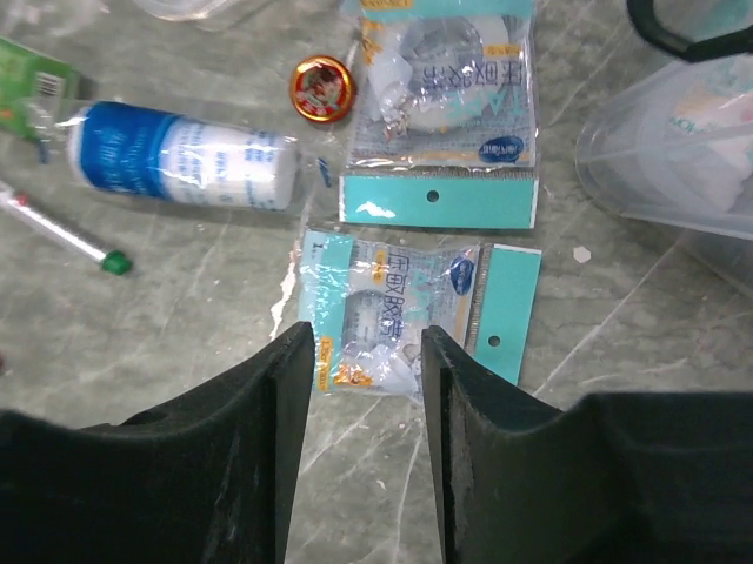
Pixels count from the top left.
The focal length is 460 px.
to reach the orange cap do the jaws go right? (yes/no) no
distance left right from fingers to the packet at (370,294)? 0.3 centimetres to the left
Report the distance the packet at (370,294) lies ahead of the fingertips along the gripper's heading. around 3.6 centimetres
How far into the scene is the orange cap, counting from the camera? around 18.3 centimetres
